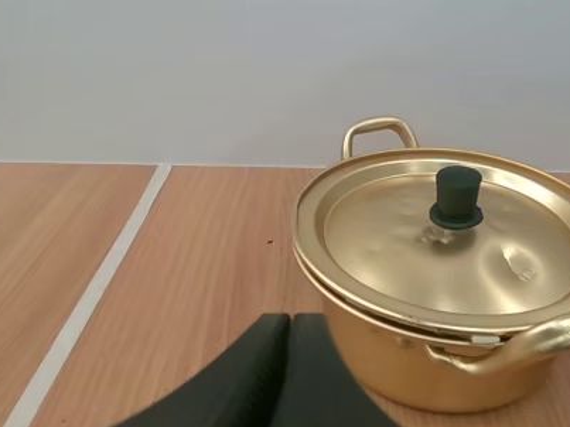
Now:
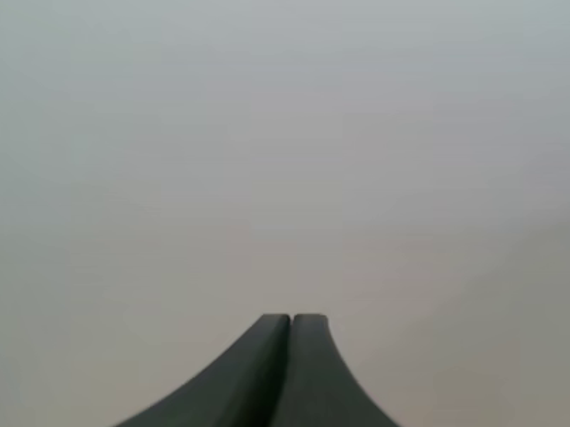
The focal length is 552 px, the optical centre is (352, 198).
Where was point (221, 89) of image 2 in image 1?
out of view
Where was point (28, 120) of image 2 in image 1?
out of view
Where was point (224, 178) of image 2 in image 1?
out of view
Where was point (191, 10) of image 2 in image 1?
out of view
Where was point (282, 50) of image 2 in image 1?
out of view
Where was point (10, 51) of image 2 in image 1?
out of view
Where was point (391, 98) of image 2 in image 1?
out of view
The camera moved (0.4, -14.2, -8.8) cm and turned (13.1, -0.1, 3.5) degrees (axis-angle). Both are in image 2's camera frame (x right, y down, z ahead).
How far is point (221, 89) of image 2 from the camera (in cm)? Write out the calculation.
Same point in image 1: out of view, so can't triangulate
Depth ≈ 40.0 cm
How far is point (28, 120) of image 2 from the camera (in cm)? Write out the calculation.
Same point in image 1: out of view, so can't triangulate
Depth ≈ 40.0 cm
